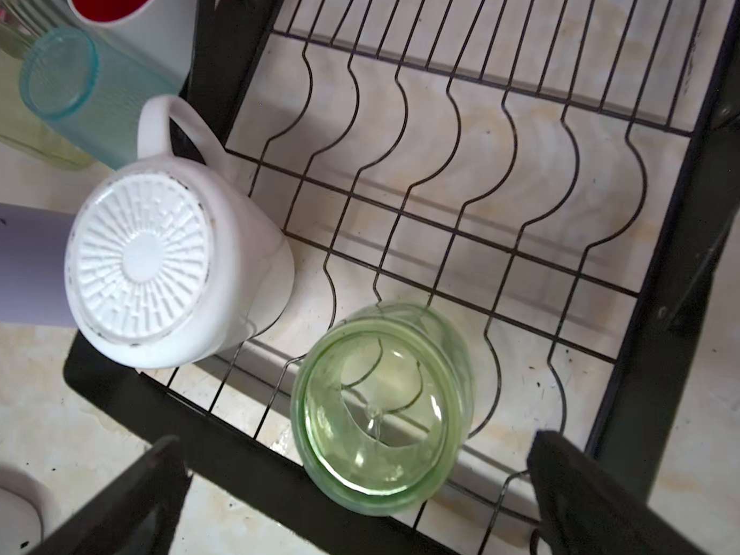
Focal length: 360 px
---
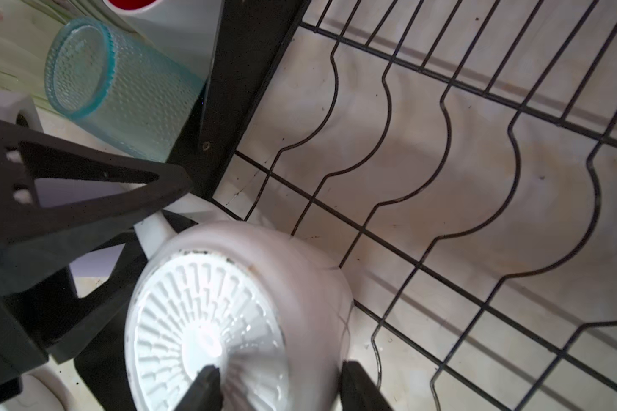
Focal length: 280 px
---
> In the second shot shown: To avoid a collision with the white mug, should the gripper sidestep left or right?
right
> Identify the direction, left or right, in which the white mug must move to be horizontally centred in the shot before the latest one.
right
